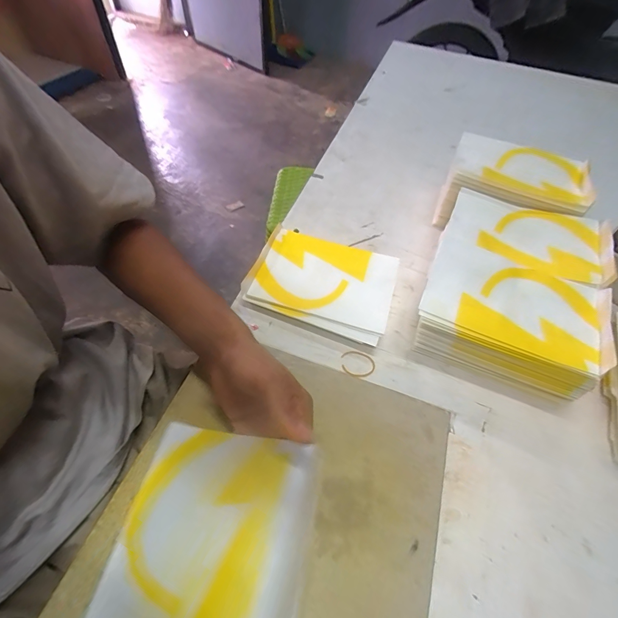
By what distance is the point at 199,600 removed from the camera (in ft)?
0.70

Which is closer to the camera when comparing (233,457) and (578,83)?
(233,457)

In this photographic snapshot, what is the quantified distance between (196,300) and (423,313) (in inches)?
9.22

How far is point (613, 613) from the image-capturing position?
27.5cm

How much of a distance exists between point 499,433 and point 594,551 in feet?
0.38

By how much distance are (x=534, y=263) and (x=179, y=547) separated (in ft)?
1.47

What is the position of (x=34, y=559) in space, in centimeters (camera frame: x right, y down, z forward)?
(-27.6, 25.2, 33.4)

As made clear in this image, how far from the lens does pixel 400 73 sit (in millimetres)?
859

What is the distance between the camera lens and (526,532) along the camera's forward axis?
0.30 metres

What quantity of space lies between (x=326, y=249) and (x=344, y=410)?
220mm

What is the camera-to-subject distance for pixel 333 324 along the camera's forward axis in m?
0.40

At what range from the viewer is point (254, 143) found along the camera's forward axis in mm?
1855

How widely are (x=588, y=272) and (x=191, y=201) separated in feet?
5.15

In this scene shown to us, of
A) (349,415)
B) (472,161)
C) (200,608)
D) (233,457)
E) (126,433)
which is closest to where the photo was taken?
(200,608)

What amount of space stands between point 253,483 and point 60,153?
0.31 meters

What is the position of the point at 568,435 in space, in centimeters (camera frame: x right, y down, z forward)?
(27.7, 13.5, 35.5)

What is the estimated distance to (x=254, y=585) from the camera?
0.692 feet

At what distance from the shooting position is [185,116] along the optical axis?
206.3 cm

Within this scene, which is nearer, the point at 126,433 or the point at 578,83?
the point at 126,433

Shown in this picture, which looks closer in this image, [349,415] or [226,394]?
[226,394]

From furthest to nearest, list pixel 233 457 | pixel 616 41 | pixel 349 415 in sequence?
pixel 616 41 > pixel 349 415 > pixel 233 457

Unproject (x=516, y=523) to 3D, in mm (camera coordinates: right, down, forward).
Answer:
(192, 198, 307)

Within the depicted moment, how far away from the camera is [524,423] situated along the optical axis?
0.36m
